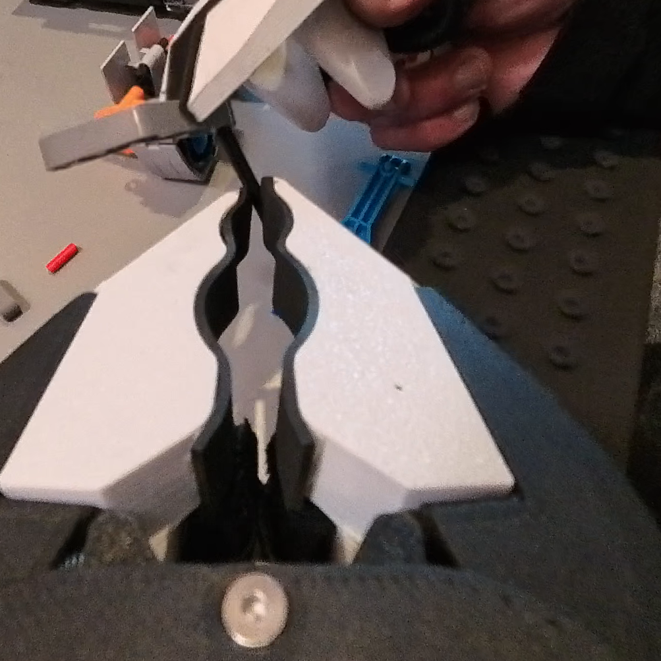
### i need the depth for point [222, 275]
9.8 centimetres.

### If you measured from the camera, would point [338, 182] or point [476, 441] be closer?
Point [476, 441].

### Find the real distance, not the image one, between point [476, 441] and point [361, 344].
2.1 centimetres.

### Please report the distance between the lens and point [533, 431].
7.7 centimetres.

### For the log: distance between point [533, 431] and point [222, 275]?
5.6 centimetres.

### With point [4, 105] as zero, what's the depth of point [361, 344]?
-18.6 centimetres.

